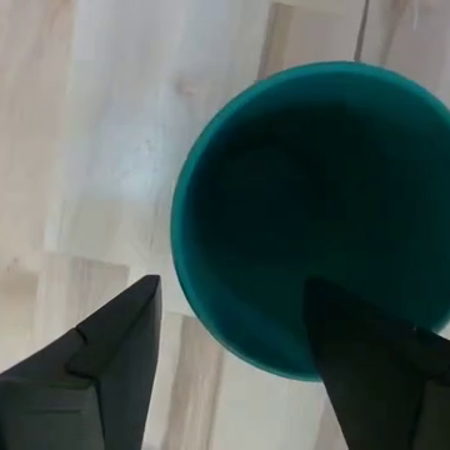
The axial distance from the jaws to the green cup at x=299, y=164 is 8.7 centimetres.
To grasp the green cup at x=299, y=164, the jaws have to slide right.
